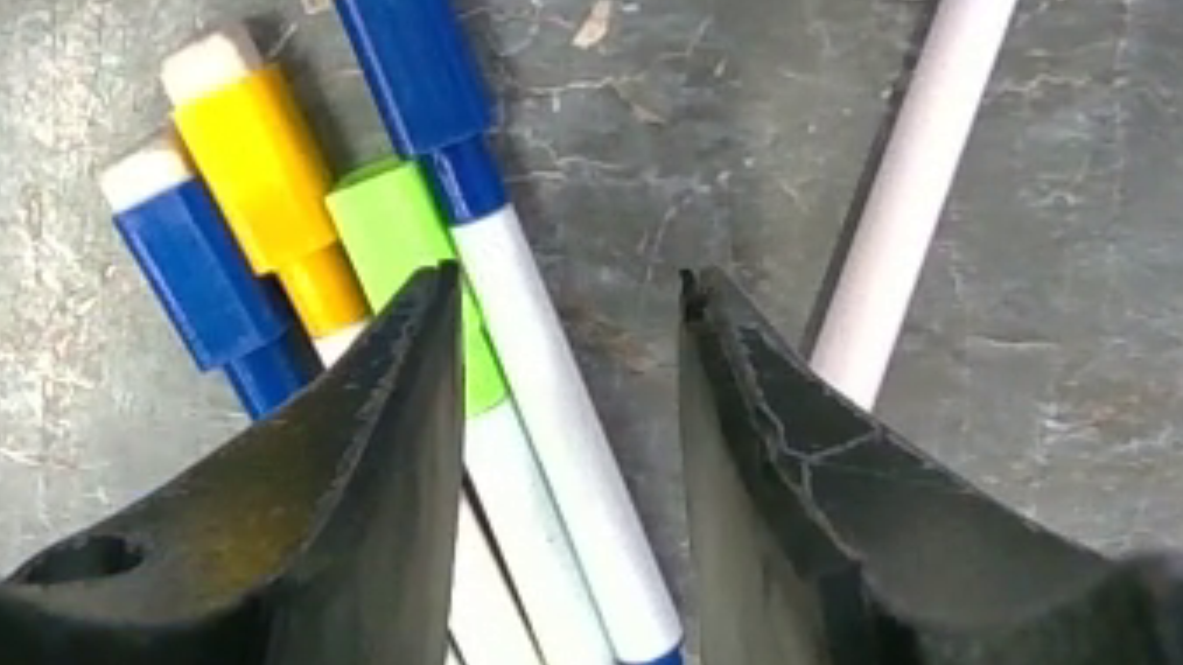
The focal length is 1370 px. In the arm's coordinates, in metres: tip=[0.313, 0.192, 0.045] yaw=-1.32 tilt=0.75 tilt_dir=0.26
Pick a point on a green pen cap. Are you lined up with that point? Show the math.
Green pen cap: pixel (383, 208)
Going straight down, the gripper lands at: (572, 246)
Error right in the picture ~ -0.023 m
Error up in the picture ~ 0.007 m
Picture right, in the arm's axes = (cos(yaw), sin(yaw)) = (cos(-1.32), sin(-1.32)) = (0.248, -0.969)
Picture up, in the arm's axes = (-sin(yaw), cos(yaw)) = (0.969, 0.248)
Move = error right * picture right + error up * picture up = -0.023 * (0.248, -0.969) + 0.007 * (0.969, 0.248) = (0.001, 0.024) m
Goal = tip + move = (0.313, 0.192) + (0.001, 0.024) = (0.314, 0.216) m
Length of the move = sqrt(0.001**2 + 0.024**2) = 0.024 m
Lined up (within 0.02 m)? 0.024 >= 0.02, so no
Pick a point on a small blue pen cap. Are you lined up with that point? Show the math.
Small blue pen cap: pixel (225, 313)
Going straight down, the gripper lands at: (572, 246)
Error right in the picture ~ -0.044 m
Error up in the picture ~ -0.007 m
Picture right, in the arm's axes = (cos(yaw), sin(yaw)) = (cos(-1.32), sin(-1.32)) = (0.248, -0.969)
Picture up, in the arm's axes = (-sin(yaw), cos(yaw)) = (0.969, 0.248)
Move = error right * picture right + error up * picture up = -0.044 * (0.248, -0.969) + (-0.007) * (0.969, 0.248) = (-0.018, 0.041) m
Goal = tip + move = (0.313, 0.192) + (-0.018, 0.041) = (0.295, 0.233) m
Length of the move = sqrt((-0.018)**2 + 0.041**2) = 0.045 m
Lined up (within 0.02 m)? 0.045 >= 0.02, so no
